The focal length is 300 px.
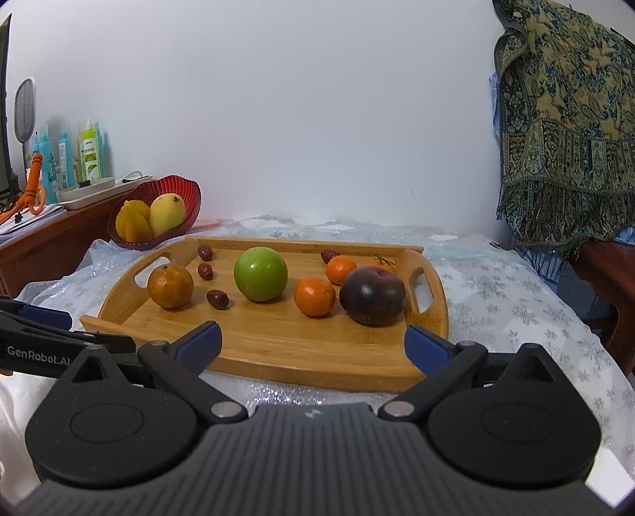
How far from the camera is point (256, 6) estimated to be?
53.5 centimetres

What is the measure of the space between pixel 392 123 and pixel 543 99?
36.5 cm

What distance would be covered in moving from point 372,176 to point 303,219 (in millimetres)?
199

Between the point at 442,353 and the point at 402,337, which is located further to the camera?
the point at 402,337

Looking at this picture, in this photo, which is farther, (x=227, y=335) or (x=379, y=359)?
(x=227, y=335)

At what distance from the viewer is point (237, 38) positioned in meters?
0.577

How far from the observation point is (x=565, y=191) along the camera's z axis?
479 mm

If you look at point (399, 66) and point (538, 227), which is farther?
point (399, 66)

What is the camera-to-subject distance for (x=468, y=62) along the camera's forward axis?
0.522 meters

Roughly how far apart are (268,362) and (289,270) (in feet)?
0.618

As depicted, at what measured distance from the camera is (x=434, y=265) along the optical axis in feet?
1.376

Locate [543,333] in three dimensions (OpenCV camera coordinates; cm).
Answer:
(25.9, 9.1, 25.2)

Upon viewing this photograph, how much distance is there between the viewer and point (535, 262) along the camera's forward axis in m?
0.517

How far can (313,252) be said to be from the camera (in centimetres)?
43.5

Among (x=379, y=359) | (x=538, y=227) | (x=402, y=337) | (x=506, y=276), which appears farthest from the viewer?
(x=538, y=227)

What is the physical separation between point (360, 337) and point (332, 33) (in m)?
0.658

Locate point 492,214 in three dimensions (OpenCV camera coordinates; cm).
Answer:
(45.1, -9.9, 65.4)

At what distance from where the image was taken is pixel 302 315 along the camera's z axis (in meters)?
0.294

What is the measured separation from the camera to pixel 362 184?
685 millimetres

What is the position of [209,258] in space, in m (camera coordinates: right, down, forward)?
(-0.156, 0.008, 0.418)

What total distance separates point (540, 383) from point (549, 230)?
64.3 cm

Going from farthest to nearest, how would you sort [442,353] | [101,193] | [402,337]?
[101,193] > [402,337] > [442,353]

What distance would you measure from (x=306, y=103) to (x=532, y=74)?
0.556 meters
